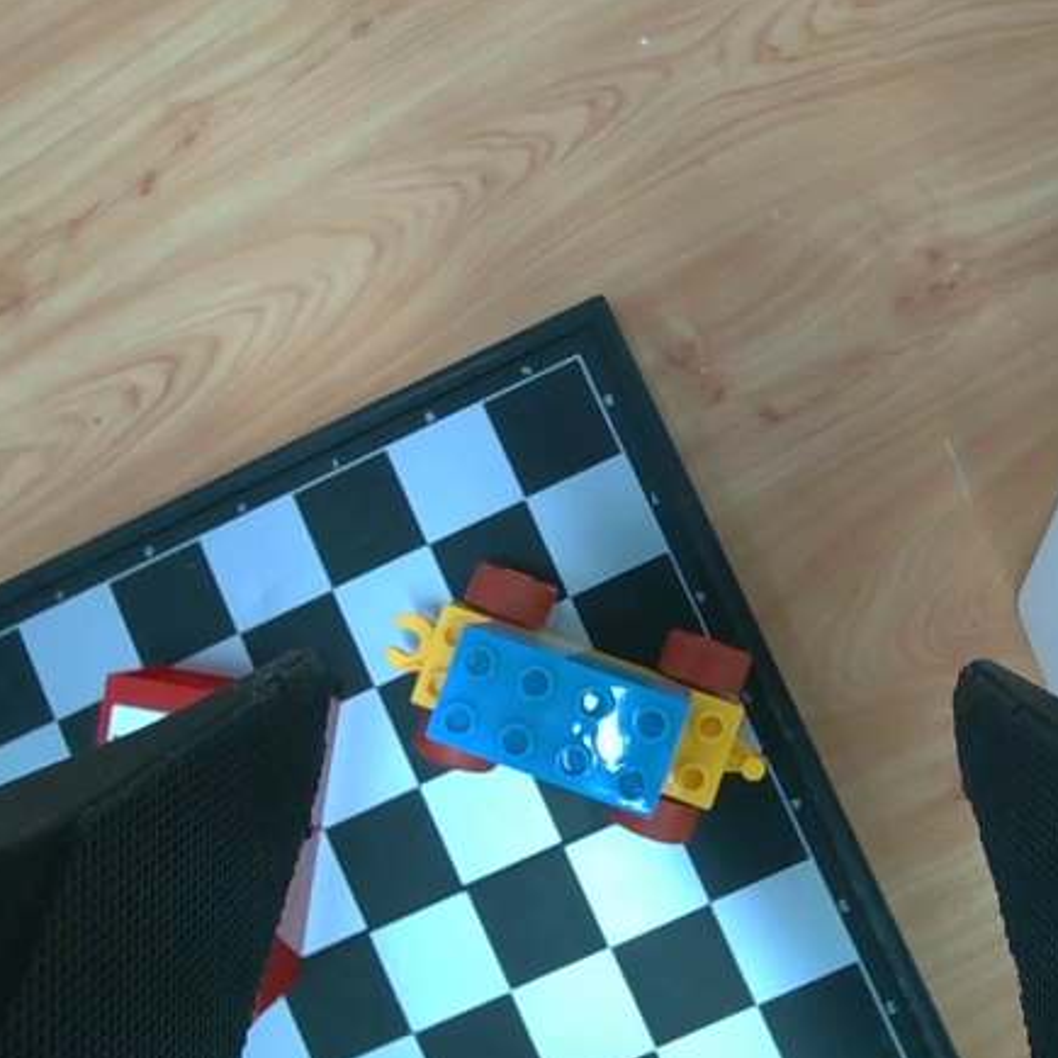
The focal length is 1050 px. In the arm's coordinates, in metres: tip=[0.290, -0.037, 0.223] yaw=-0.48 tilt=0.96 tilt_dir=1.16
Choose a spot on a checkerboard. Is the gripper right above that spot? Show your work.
Checkerboard: pixel (560, 966)
Where the gripper would land: (693, 648)
Gap right in the image ≈ -0.042 m
Gap up in the image ≈ -0.104 m
Image right, in the arm's axes = (cos(yaw), sin(yaw)) = (cos(-0.48), sin(-0.48)) = (0.887, -0.462)
Image up, in the arm's axes = (-sin(yaw), cos(yaw)) = (0.462, 0.887)
Move = gap right × image right + gap up × image up = -0.042 × (0.887, -0.462) + (-0.104) × (0.462, 0.887) = (-0.085, -0.073) m
New position = tip + move = (0.290, -0.037) + (-0.085, -0.073) = (0.205, -0.110) m
Distance to move = √((-0.085)² + (-0.073)²) = 0.112 m
Lined up (within 0.02 m)? 0.112 ≥ 0.02, so no
